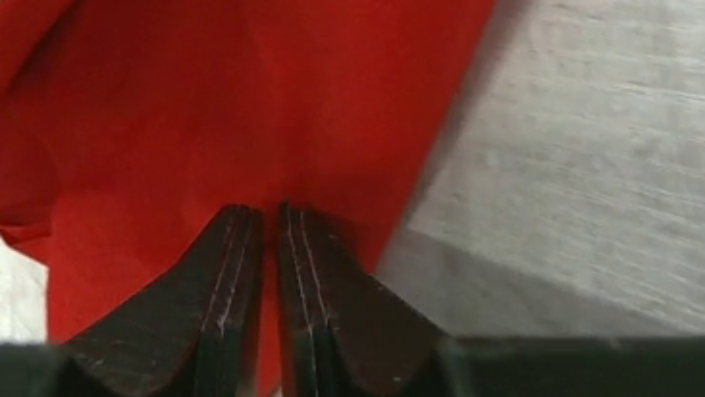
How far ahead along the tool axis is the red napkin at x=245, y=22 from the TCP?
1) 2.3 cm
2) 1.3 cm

1

